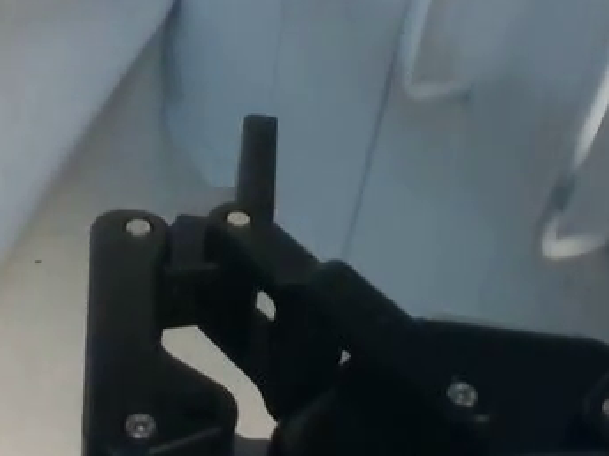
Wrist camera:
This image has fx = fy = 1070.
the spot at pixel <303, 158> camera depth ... 44.2 cm
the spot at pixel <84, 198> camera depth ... 56.9 cm
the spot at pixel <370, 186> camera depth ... 39.9 cm
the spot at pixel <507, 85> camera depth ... 31.9 cm
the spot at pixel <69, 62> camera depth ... 50.9 cm
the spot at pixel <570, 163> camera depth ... 26.2 cm
